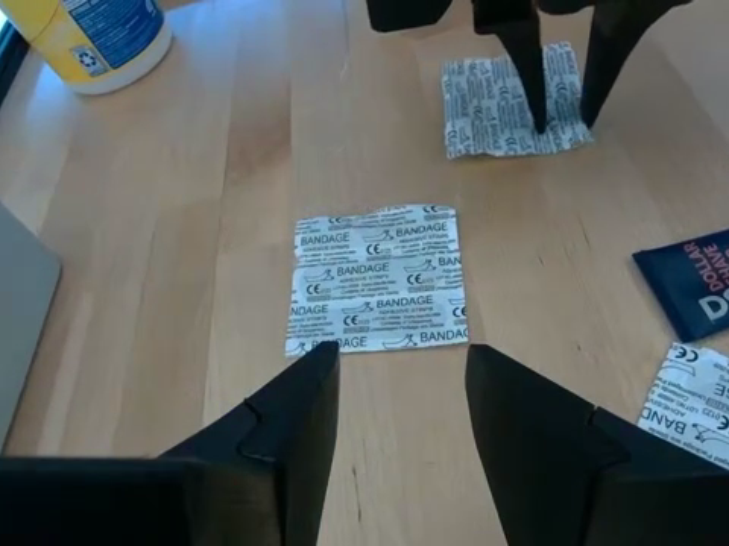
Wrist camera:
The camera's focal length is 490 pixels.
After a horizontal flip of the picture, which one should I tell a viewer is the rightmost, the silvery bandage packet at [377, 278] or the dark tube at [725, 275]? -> the silvery bandage packet
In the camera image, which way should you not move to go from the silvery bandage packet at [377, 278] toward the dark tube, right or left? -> left
